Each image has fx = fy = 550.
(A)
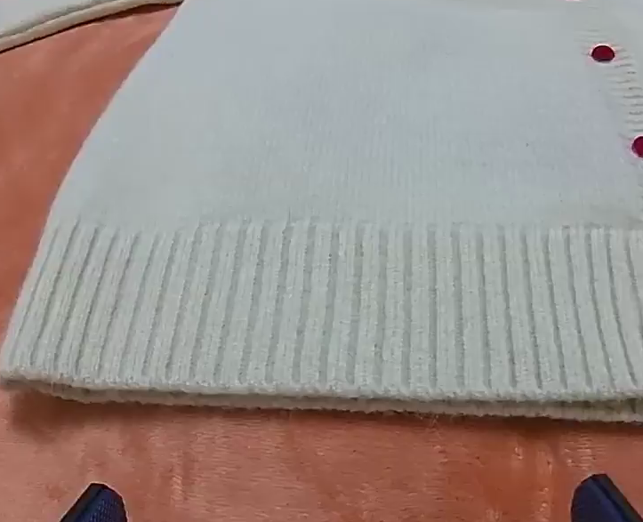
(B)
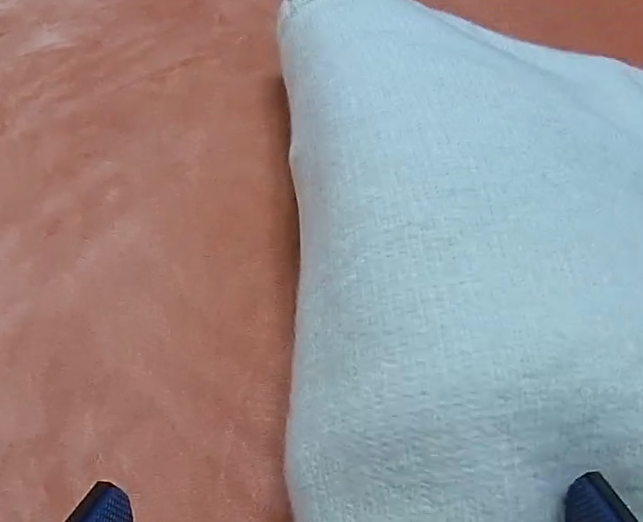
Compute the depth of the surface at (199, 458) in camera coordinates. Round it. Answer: 16 cm
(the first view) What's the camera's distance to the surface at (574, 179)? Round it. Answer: 18 cm
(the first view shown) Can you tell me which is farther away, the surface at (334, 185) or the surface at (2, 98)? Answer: the surface at (2, 98)
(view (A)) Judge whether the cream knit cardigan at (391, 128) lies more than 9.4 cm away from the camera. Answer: yes
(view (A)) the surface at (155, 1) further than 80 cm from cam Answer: no
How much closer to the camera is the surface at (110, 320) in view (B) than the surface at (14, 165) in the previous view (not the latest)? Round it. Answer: 6 cm
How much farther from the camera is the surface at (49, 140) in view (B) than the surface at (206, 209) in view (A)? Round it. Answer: 5 cm
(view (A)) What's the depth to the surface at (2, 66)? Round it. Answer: 34 cm
